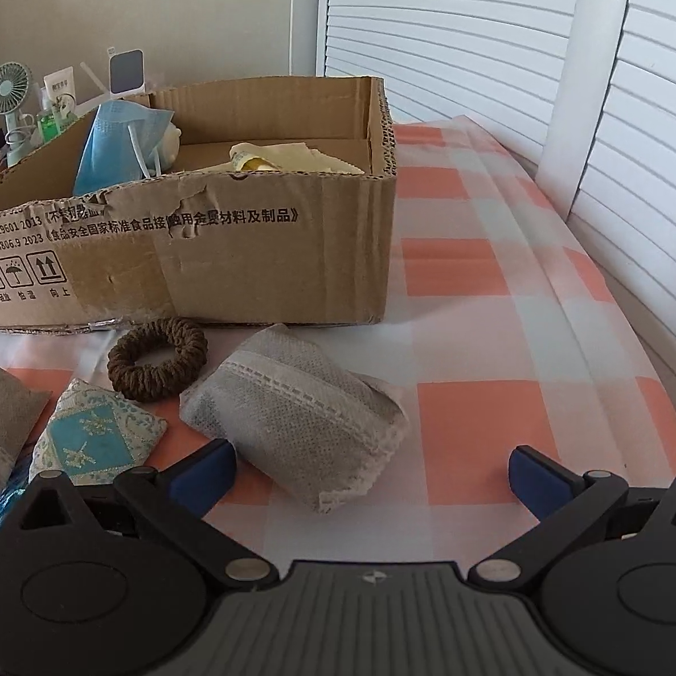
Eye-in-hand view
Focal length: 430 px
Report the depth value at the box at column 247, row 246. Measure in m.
0.160 metres
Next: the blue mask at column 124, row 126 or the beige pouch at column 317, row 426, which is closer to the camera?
the beige pouch
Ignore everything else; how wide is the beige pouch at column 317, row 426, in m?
0.045 metres
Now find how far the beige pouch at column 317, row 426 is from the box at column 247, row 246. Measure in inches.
3.0 inches
